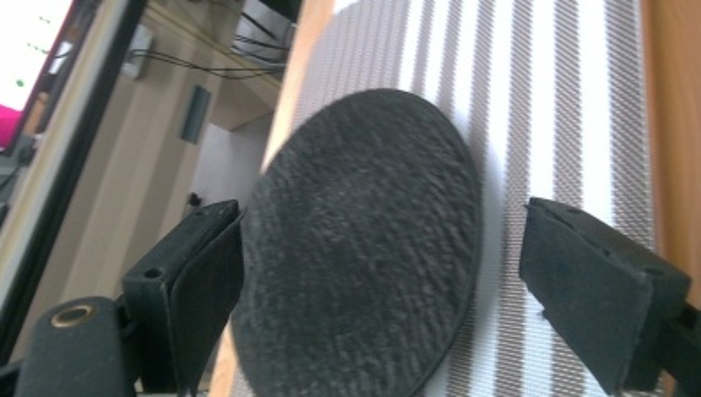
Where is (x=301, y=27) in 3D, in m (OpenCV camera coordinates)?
(-0.059, -0.204, 0.454)

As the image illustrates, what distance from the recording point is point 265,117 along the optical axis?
176.0 cm

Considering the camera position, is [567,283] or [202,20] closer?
[567,283]

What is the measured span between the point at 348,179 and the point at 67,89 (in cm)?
116.8

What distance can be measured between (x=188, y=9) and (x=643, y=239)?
5.049ft

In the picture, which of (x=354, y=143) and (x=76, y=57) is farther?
(x=76, y=57)

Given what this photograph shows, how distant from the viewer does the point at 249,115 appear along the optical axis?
1.784 metres

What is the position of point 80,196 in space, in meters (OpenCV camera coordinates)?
(-0.767, -0.005, 1.065)

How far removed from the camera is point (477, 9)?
0.241 meters

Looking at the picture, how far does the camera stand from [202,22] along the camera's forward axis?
4.494 ft

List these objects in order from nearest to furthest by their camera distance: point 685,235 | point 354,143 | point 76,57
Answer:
point 685,235, point 354,143, point 76,57

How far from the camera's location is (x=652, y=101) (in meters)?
0.150

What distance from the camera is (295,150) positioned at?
0.296 m

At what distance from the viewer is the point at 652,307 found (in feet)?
0.206

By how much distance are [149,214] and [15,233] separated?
0.336 meters

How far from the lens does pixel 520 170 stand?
188mm

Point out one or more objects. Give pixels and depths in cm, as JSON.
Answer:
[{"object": "plate", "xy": [364, 253], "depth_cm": 23.3}]

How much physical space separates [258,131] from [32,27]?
85.9 cm
